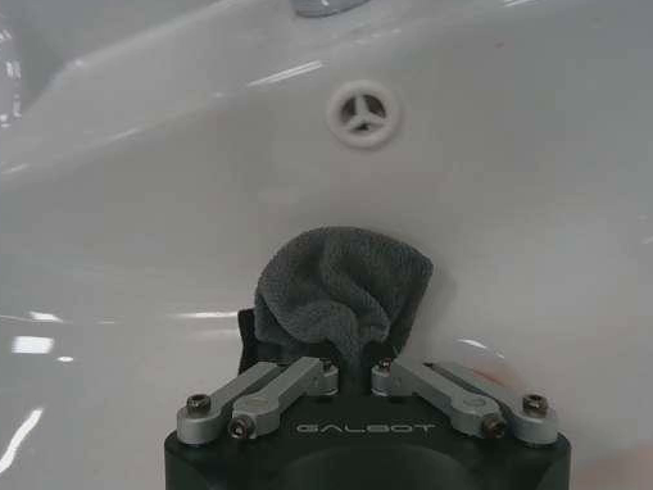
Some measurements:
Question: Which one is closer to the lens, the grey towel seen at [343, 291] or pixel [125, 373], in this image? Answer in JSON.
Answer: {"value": "grey towel seen at [343, 291]"}

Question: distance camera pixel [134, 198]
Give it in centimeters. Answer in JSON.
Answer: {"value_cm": 23.9}

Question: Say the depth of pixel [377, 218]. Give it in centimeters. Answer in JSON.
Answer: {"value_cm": 23.0}

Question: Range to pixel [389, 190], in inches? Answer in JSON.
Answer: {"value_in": 8.7}

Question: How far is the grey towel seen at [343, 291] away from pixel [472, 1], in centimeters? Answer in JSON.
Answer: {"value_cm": 12.0}

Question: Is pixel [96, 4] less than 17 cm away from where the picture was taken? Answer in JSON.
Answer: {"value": false}

